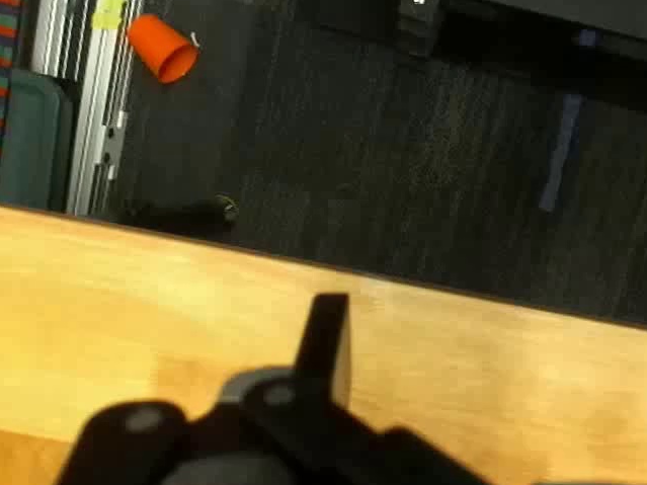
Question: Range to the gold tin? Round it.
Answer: Not found

Question: Depth to the spot at pixel column 150, row 6, please. Round it.
Answer: Approx. 130 cm

Question: How far from the camera would you say the orange cup is? Round it.
Answer: Approx. 125 cm

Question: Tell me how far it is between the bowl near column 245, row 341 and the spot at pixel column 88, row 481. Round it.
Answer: Not in view

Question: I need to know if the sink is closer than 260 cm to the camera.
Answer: Not in this picture

